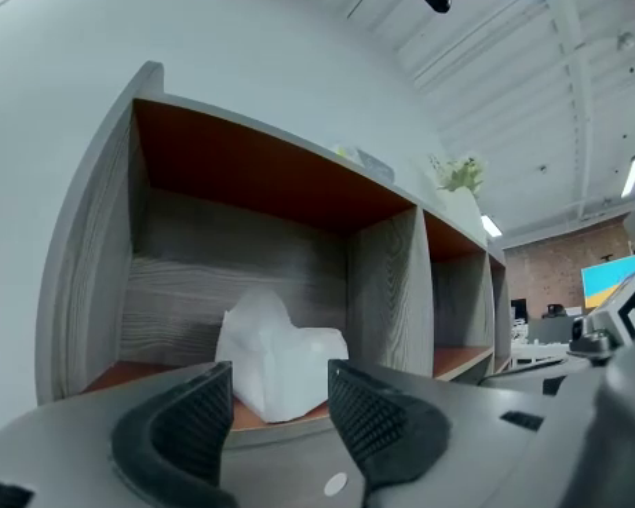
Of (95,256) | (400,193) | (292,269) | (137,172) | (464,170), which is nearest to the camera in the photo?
(95,256)

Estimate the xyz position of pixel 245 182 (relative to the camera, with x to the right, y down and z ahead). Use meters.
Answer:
(-0.072, -0.075, 0.200)

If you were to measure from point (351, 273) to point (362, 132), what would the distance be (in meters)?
0.358

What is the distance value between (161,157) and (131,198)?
0.047 m

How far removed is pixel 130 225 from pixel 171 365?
5.93 inches

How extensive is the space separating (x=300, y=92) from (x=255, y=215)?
1.048 ft

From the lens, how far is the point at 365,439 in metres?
0.061

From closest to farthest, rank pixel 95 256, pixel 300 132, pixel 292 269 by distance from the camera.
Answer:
pixel 95 256 → pixel 292 269 → pixel 300 132

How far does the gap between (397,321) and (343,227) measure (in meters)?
0.150

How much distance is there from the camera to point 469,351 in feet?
1.129

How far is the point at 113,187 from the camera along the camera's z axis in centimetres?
10.1

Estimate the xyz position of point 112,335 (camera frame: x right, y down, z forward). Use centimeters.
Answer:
(-17.8, 7.2, 12.2)

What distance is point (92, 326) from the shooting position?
0.289 ft

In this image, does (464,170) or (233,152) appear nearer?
(233,152)

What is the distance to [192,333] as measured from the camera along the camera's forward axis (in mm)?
187

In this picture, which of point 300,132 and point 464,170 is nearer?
point 300,132

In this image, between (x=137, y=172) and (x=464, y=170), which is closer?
(x=137, y=172)

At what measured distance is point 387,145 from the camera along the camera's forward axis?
0.527 m

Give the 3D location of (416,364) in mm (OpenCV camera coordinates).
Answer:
(115, 121, 211)

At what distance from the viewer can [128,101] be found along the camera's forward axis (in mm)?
86

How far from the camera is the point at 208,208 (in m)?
0.226

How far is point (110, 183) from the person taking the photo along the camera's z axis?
3.75 inches

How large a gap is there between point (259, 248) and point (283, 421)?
195 mm
